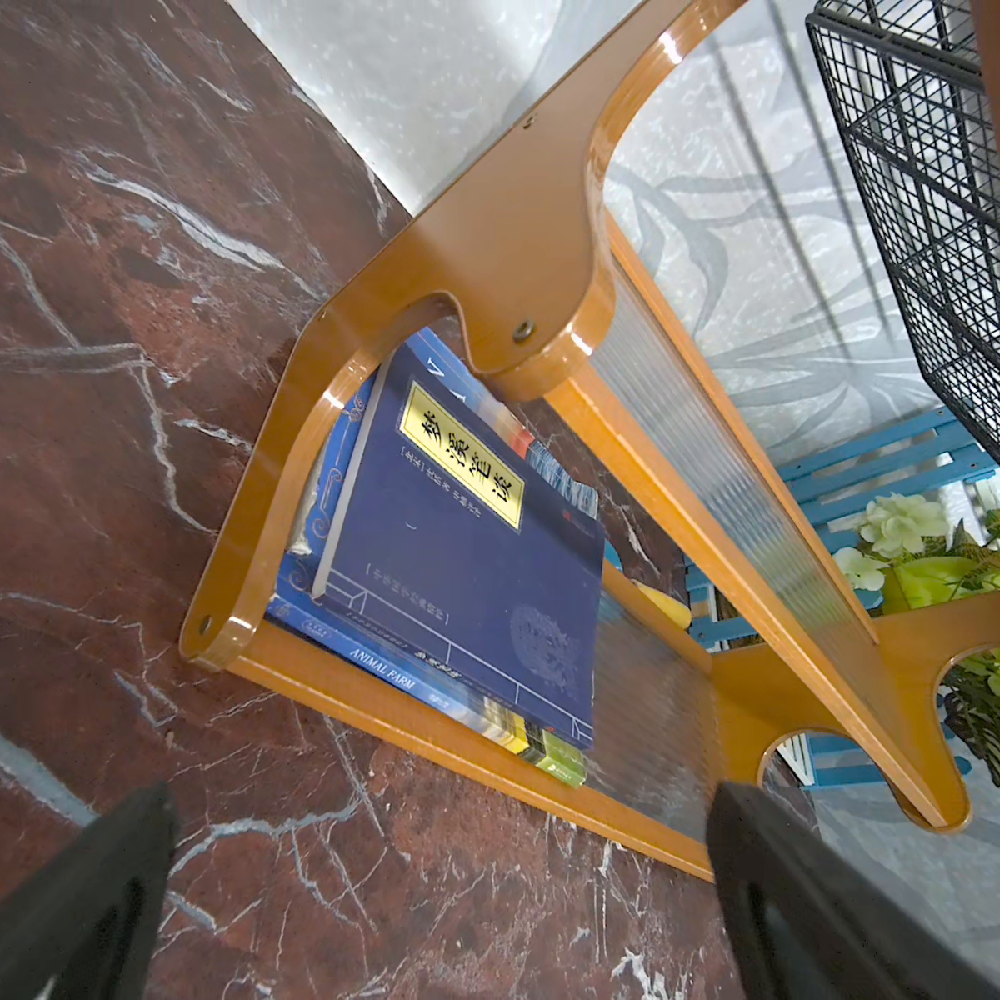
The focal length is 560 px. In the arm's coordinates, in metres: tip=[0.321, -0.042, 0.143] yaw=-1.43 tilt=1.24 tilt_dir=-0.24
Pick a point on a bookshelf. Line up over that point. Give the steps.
Bookshelf: pixel (513, 255)
Spot straight below the gripper: (123, 858)
Error right in the picture ≈ 0.007 m
Error up in the picture ≈ 0.134 m
Picture right, in the arm's axes = (cos(yaw), sin(yaw)) = (cos(-1.43), sin(-1.43)) = (0.140, -0.990)
Picture up, in the arm's axes = (-sin(yaw), cos(yaw)) = (0.990, 0.140)
Move = error right × picture right + error up × picture up = 0.007 × (0.140, -0.990) + 0.134 × (0.990, 0.140) = (0.134, 0.012) m
Goal = tip + move = (0.321, -0.042) + (0.134, 0.012) = (0.455, -0.030) m
Length of the move = √(0.134² + 0.012²) = 0.135 m
Already lined up (within 0.02 m)? 0.135 ≥ 0.02, so no
